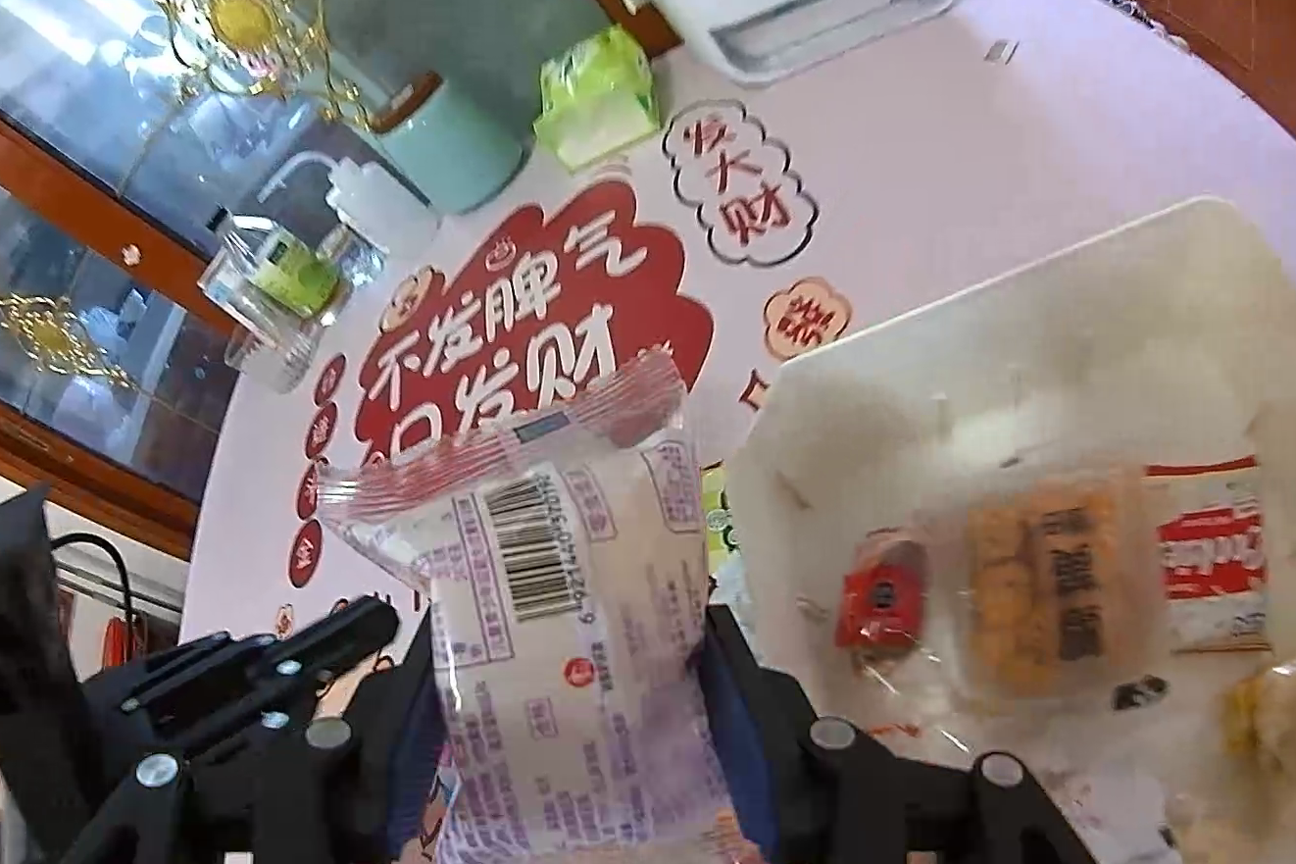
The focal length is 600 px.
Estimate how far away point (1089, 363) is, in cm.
18.6
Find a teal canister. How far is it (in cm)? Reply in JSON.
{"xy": [436, 134], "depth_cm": 49.4}
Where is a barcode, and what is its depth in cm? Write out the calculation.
Pixel: (518, 511)
Edges: (515, 481), (549, 615)
Size in the image = √((549 - 515)² + (615 - 481)²) = 138 px
Physical size ≈ 2.8 cm
Distance from the camera = focal length × physical size / size in the image = 600 × 2.8 / 138 = 12.2 cm
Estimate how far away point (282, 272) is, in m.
0.60
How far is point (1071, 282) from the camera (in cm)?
15.3
